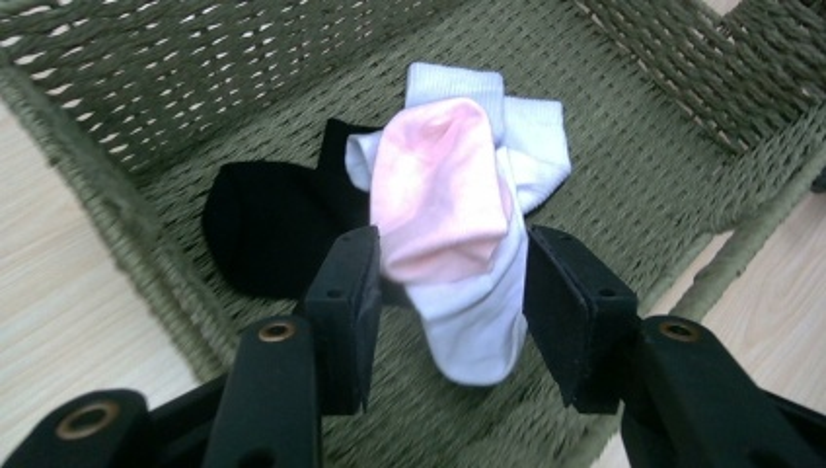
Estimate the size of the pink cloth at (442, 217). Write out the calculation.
Actual span ≈ 10.1 cm
Opposite edges: (416, 108), (457, 279)
Span in pixels = √((457 − 416)² + (279 − 108)²) = 176 px
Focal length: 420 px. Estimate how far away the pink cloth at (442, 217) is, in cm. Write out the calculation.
Distance from the camera = focal length × actual span ÷ span in pixels = 420 × 10.1 ÷ 176 = 24.1 cm
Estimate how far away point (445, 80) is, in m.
0.30
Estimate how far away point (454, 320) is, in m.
0.23
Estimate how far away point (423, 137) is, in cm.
24.8
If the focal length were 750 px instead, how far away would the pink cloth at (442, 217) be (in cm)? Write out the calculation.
Distance from the camera = focal length × actual span ÷ span in pixels = 750 × 10.1 ÷ 176 = 43.0 cm
